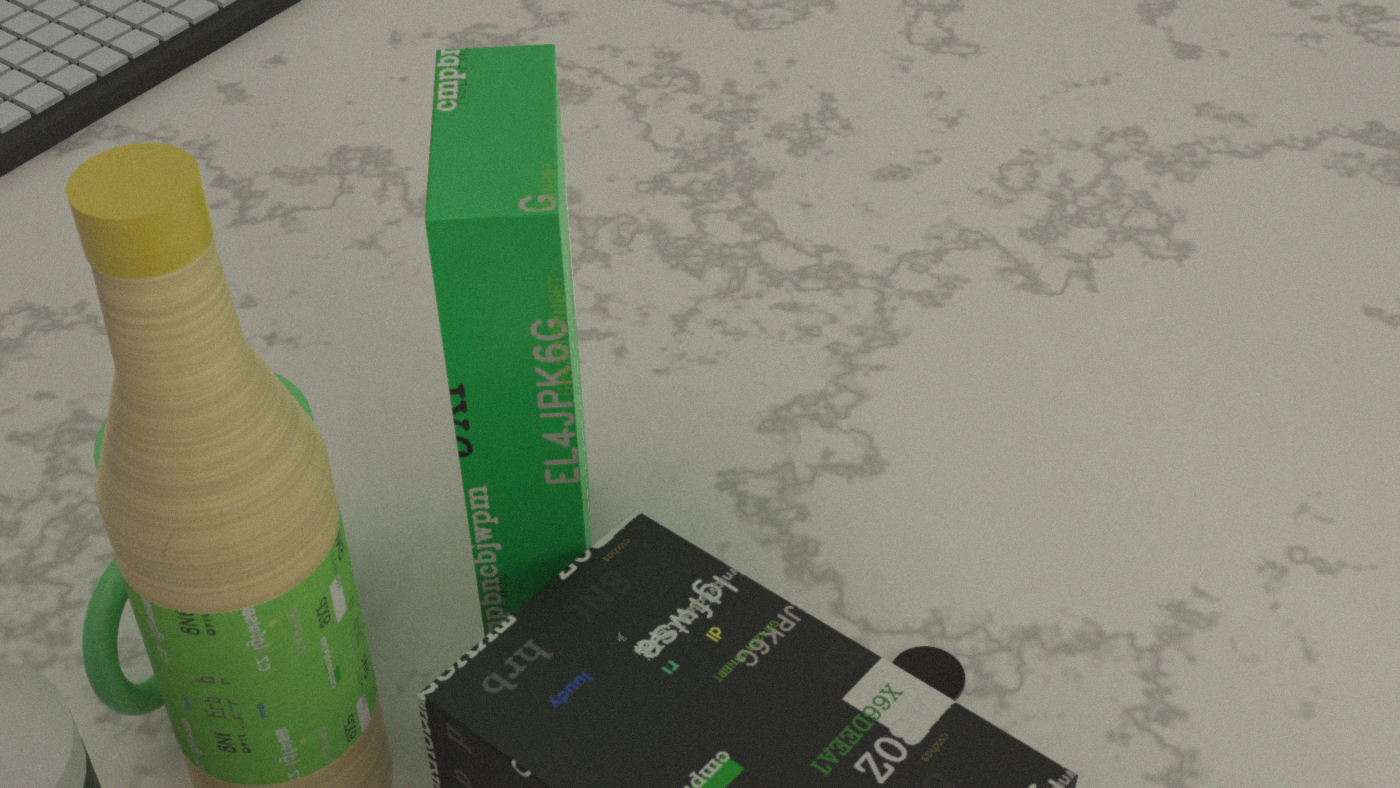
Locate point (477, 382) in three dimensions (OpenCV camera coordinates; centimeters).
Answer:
(-6.3, -0.3, 51.9)

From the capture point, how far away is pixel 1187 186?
79.9 cm

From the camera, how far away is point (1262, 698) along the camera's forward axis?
59.1cm

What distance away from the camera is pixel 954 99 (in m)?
0.85

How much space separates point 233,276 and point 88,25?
203mm

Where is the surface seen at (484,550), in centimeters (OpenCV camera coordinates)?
(-6.7, 4.9, 56.6)

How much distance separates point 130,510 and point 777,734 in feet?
0.61

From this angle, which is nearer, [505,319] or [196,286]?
[196,286]

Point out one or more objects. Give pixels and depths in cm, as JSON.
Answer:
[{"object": "bottle", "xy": [220, 501], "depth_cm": 45.3}]

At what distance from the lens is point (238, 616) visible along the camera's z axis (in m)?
0.47

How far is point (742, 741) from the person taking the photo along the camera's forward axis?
1.670 feet

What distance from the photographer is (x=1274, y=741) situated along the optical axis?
578 mm

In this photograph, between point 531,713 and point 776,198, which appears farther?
point 776,198

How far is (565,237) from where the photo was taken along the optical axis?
53.5 centimetres

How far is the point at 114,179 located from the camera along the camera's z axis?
41.7 cm

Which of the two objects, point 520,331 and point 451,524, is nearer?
point 520,331

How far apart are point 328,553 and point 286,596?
17 mm

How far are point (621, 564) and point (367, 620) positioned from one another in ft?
0.37
